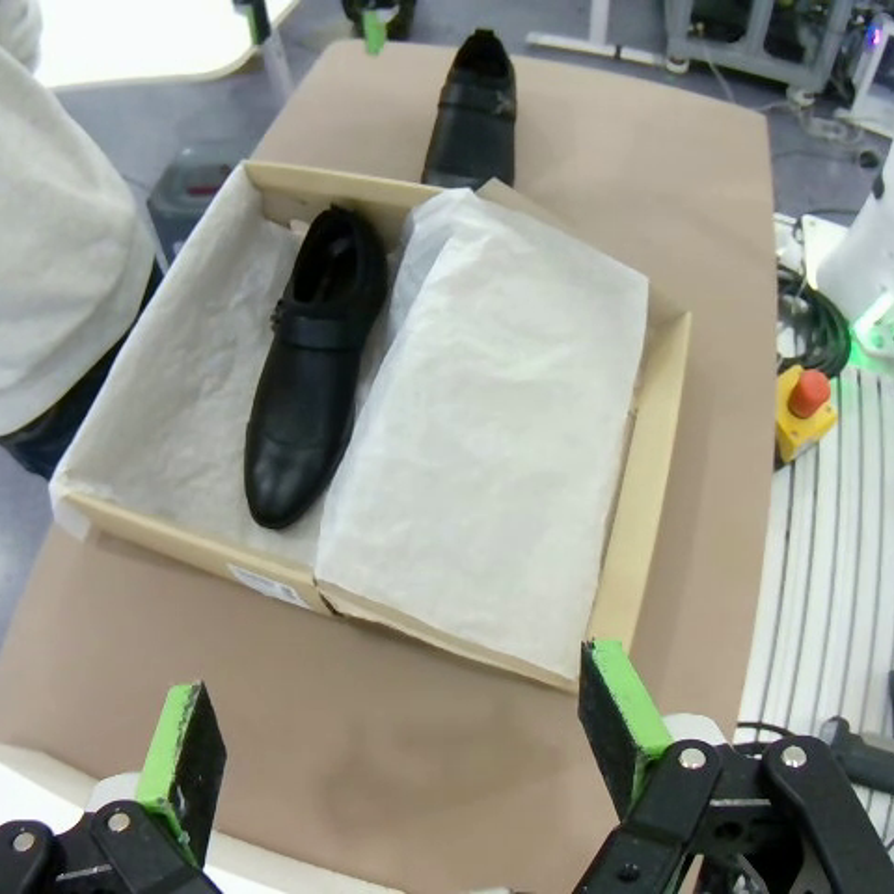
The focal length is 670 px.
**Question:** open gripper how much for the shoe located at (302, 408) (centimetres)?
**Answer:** 7.0 cm

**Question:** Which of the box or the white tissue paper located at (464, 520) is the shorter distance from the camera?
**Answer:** The white tissue paper

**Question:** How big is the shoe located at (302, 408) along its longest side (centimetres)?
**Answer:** 25.4 cm

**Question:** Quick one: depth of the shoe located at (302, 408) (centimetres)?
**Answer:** 48.7 cm

